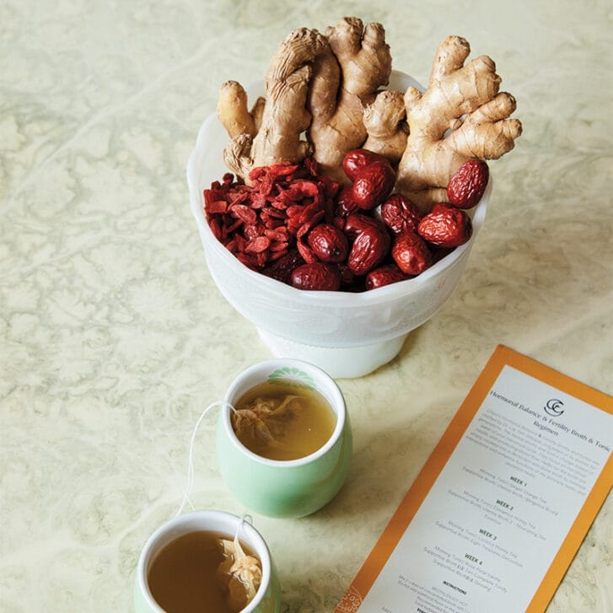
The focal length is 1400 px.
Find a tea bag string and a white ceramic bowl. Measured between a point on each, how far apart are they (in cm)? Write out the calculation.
Tea bag string: at (191, 454), depth ≈ 85.7 cm
White ceramic bowl: at (321, 314), depth ≈ 80.7 cm
Gap in the image plane ≈ 11.7 cm
Depth gap = 85.7 - 80.7 = 5.0 cm
Distance = √(gap in the image plane² + depth gap²) = √(11.7² + 5.0²) = 12.7 cm
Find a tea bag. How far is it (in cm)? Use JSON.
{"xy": [265, 418], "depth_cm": 80.4}
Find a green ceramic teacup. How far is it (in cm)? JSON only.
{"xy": [285, 475], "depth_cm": 77.5}
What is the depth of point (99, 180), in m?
0.991
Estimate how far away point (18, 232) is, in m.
0.961
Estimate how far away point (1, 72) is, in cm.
106.1
